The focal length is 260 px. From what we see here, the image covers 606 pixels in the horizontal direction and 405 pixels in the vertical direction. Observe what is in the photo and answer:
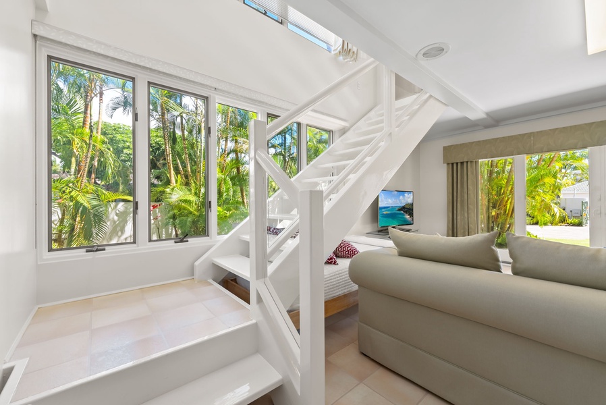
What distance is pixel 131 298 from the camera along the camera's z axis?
1.96 metres

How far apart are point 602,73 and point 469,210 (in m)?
2.32

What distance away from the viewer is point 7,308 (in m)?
1.23

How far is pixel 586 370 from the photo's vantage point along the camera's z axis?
1052 millimetres

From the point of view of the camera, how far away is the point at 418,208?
5211 mm

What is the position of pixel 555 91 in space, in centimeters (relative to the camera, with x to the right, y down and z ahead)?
(286, -126, 296)

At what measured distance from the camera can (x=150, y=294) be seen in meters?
2.04

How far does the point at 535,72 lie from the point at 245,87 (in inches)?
113

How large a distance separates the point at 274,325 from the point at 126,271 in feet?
4.80

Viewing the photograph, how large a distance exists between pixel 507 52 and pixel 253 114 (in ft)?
7.95

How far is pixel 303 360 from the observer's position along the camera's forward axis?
1.20m

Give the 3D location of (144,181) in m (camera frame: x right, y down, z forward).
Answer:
(-1.37, -0.18, 2.26)

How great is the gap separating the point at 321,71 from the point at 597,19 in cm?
261

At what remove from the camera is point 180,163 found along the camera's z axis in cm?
249

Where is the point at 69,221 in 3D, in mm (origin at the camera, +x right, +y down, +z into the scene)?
(-1766, 146, 1978)

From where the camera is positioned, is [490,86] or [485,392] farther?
[490,86]

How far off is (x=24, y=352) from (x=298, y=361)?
1339 millimetres

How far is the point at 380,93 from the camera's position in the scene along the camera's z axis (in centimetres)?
465

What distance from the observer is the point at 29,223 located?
1671 mm

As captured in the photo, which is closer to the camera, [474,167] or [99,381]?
[99,381]

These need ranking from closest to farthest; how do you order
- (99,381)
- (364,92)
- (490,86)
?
(99,381) → (490,86) → (364,92)

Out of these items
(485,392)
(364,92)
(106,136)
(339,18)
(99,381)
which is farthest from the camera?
(364,92)

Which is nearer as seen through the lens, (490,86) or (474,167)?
(490,86)
